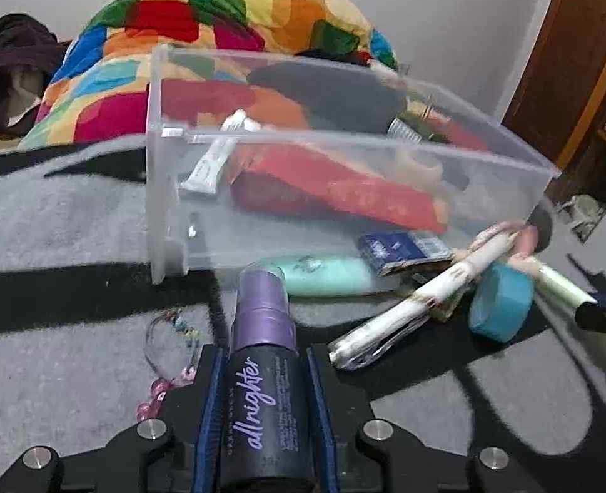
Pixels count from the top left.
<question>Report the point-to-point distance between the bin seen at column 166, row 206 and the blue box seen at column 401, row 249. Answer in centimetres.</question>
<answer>Around 12 cm.</answer>
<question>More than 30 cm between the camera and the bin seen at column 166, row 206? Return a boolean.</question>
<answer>false</answer>
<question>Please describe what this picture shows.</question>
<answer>A gripper holds a dark bottle with a purple top over a grey and black blanket, with a clear plastic bin and assorted small items behind it.</answer>
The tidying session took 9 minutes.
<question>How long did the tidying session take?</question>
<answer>It took 9 minutes.</answer>
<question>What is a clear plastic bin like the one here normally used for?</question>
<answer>Storing small items</answer>
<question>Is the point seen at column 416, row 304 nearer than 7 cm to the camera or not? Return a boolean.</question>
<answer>false</answer>
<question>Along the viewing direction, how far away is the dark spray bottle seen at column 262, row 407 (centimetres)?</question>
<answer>That's 9 cm.</answer>
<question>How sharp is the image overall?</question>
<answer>Somewhat soft and grainy</answer>
